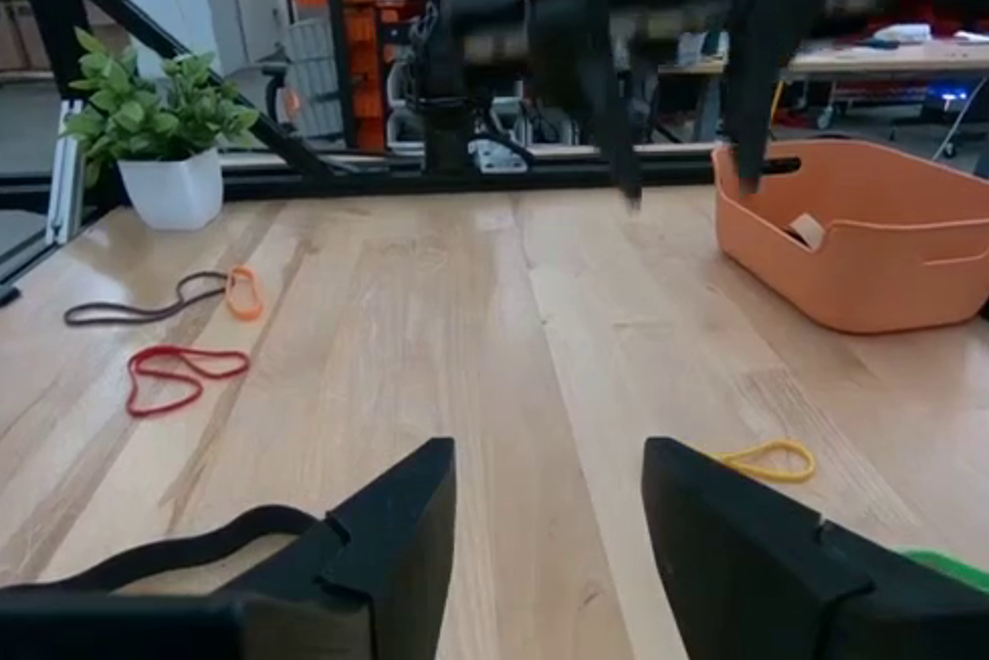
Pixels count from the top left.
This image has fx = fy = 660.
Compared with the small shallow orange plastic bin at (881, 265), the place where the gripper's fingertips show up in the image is lower.
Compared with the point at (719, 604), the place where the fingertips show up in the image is higher.
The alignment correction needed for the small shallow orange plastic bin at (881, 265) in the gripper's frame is 225 mm to the right and 32 mm down.
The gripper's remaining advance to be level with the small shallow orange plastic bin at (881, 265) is 285 mm.
